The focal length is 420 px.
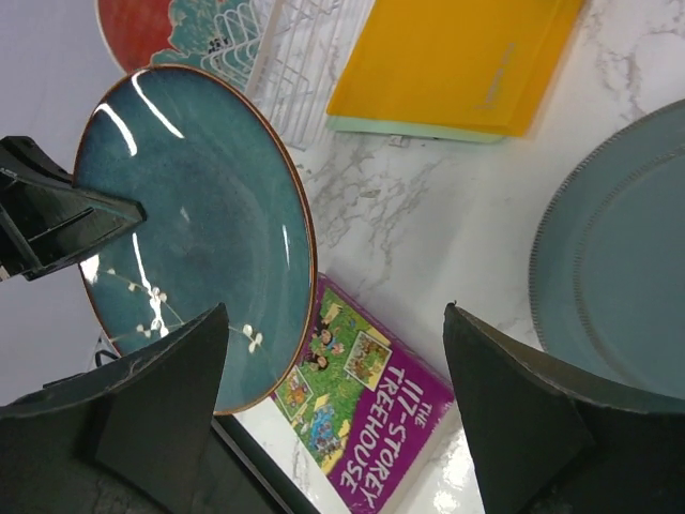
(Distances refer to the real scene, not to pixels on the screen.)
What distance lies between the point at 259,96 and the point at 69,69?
0.315 metres

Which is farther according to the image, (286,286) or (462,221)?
(462,221)

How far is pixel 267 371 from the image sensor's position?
23.7 cm

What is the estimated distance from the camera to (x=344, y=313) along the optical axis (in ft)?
1.275

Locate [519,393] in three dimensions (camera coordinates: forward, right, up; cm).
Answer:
(8.6, 3.7, -2.8)

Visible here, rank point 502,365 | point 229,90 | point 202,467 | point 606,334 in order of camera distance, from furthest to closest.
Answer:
1. point 202,467
2. point 606,334
3. point 229,90
4. point 502,365

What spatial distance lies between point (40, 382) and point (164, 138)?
73.4cm

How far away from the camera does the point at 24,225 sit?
0.936 feet

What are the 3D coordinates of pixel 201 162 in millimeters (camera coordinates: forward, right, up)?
(250, -83, 57)

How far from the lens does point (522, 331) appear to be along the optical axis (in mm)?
304

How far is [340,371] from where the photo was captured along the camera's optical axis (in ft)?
1.232

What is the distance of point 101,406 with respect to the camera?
7.1 cm

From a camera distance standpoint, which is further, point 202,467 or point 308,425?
point 202,467

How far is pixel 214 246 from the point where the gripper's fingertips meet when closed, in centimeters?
13.6

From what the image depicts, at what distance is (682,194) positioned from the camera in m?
0.248

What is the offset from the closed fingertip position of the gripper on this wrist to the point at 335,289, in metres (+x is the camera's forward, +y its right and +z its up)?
(0.260, -0.003, -0.010)

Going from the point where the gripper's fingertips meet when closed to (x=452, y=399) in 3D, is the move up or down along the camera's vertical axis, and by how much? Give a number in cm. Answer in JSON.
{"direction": "down", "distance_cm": 8.3}

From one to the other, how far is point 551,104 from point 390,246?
0.584ft

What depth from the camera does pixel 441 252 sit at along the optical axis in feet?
1.188

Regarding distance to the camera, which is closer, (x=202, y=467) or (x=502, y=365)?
(x=502, y=365)

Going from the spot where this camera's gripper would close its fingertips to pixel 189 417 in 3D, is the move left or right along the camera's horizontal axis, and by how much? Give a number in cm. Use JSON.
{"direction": "left", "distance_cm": 3.8}

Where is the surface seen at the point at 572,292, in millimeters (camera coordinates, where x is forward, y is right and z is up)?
(270, 150, -23)

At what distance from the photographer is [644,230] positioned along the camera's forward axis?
0.834ft

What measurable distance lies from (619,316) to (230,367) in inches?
9.32

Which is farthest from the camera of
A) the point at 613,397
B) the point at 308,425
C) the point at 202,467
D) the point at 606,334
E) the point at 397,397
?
the point at 202,467

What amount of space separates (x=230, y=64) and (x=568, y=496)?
0.637 m

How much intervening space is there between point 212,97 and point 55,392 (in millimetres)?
185
